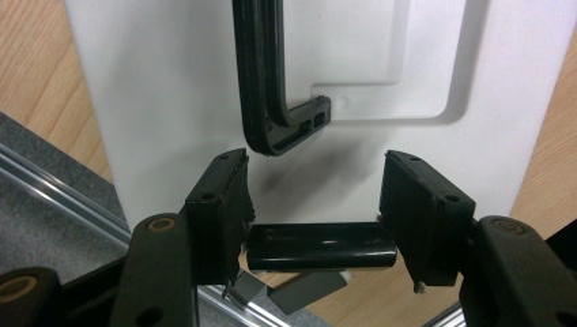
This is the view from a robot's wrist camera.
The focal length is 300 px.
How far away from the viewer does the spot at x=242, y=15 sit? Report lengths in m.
0.062

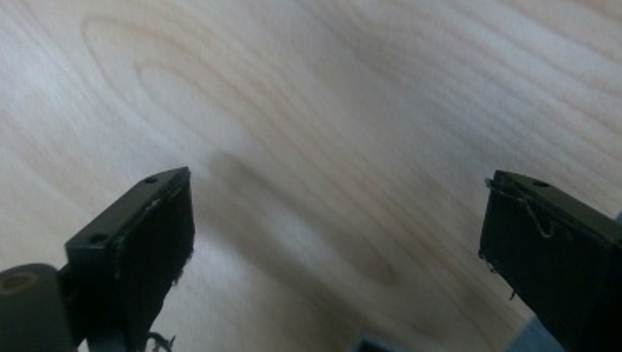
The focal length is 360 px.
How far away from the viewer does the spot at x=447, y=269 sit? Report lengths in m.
0.117

